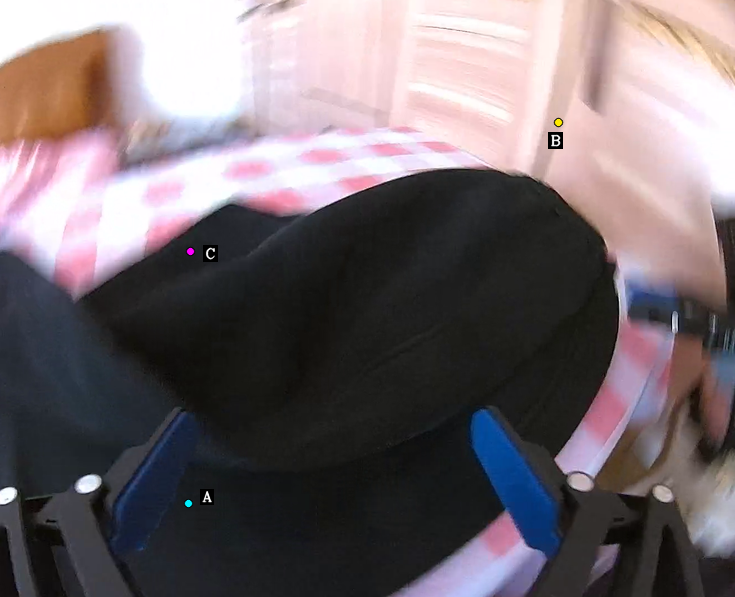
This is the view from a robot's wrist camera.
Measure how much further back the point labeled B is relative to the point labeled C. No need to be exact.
16 cm

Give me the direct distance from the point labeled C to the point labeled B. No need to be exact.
51 cm

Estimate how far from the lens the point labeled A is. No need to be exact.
13 cm

